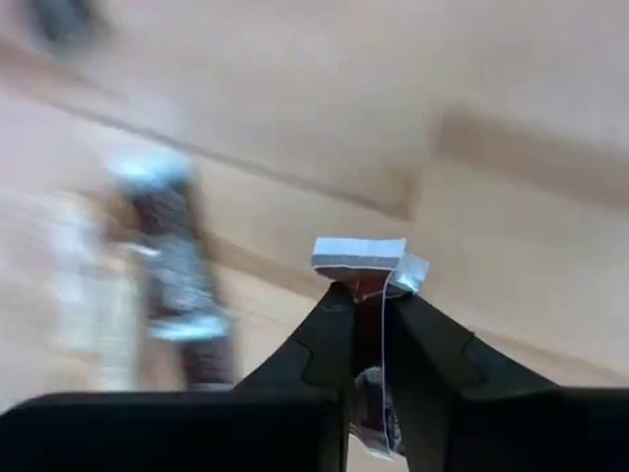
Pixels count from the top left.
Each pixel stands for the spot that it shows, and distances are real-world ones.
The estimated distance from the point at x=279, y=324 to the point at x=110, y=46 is 13.9 centimeters.
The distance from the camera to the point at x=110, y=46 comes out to 18.4 centimeters.
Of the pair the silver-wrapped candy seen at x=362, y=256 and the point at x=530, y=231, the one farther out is the point at x=530, y=231.
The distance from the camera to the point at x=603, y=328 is 14.6 centimeters.
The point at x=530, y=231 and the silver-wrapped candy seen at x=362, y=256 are 8.0 centimeters apart.
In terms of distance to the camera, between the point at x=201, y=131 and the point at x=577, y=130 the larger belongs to the point at x=201, y=131.
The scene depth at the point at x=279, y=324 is 18.6 centimeters.
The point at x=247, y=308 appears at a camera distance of 19.0 centimeters.
